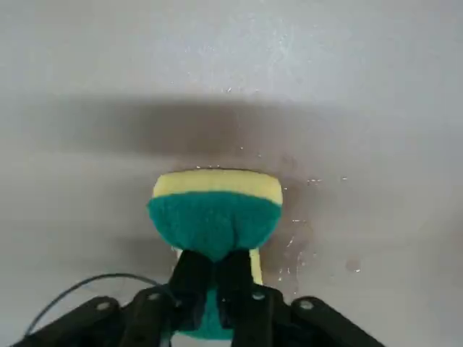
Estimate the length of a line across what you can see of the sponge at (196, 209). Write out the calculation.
Real span ≈ 6.2 cm
Opposite edges: (152, 197), (271, 231)
Span in pixels = sqrt((271 - 152)^2 + (231 - 197)^2) = 124 px
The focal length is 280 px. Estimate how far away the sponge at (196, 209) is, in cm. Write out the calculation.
Distance = focal length * real span / span in pixels = 280 * 6.2 / 124 = 14.0 cm
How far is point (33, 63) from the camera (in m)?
0.149
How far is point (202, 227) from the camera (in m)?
0.135
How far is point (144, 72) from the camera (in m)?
0.151
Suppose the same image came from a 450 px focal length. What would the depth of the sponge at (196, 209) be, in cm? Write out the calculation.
Distance = focal length * real span / span in pixels = 450 * 6.2 / 124 = 22.5 cm
